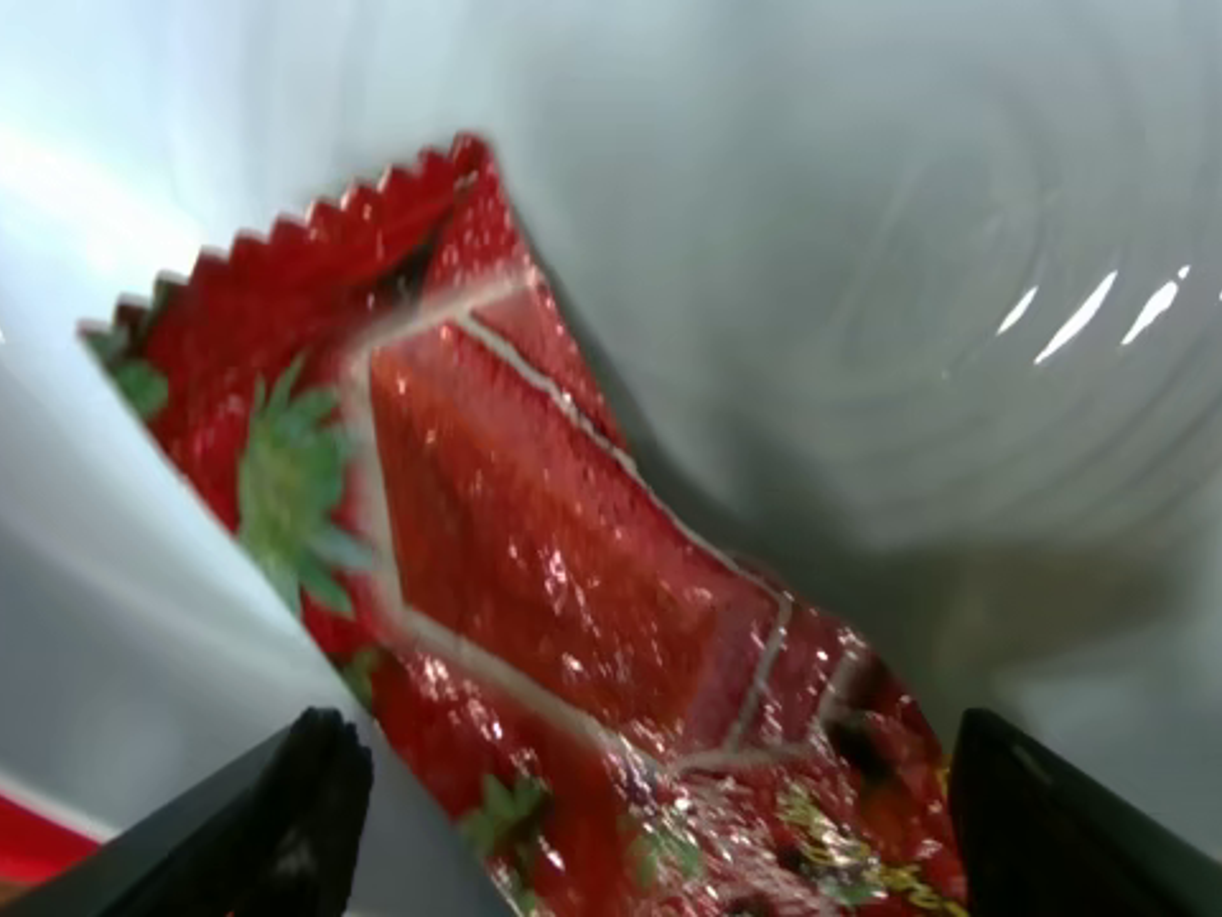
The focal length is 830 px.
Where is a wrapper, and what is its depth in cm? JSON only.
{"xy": [670, 750], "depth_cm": 8.1}
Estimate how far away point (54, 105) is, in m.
0.060
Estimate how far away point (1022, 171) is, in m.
0.071
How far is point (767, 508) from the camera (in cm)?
8.9
